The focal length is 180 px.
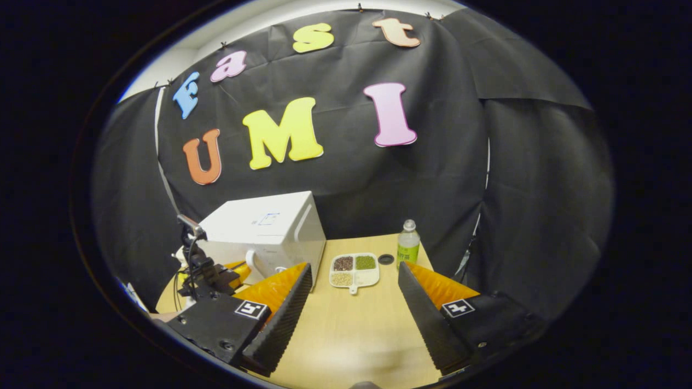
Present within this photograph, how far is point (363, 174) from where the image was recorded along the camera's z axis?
707 mm

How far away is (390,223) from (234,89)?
1089mm

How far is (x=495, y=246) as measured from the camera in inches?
24.07

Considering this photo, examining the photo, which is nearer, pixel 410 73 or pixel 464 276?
pixel 410 73

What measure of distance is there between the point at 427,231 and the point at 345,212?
0.438m

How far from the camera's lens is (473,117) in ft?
1.835

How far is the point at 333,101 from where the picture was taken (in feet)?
2.042

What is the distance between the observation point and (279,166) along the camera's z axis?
0.738 metres

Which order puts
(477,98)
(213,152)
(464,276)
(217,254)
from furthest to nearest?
(464,276) > (213,152) > (477,98) > (217,254)

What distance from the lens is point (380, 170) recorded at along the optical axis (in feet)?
2.286

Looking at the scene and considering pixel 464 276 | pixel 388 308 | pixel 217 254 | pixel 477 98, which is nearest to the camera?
pixel 388 308

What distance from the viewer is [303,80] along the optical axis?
58.5 cm

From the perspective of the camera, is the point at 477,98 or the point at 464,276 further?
the point at 464,276

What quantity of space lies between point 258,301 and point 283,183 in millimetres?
739

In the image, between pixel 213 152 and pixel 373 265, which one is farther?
pixel 213 152

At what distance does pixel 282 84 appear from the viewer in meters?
0.591

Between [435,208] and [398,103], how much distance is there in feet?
1.851

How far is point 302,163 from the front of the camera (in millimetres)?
731

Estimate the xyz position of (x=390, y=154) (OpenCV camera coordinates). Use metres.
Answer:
(0.177, -0.182, 0.669)

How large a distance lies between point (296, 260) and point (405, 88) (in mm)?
786

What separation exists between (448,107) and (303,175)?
73.2 centimetres

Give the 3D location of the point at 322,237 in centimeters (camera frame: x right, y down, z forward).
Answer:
(-9.3, 19.1, 66.3)

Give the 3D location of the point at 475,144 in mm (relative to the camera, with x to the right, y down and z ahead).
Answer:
(594, -268, 609)
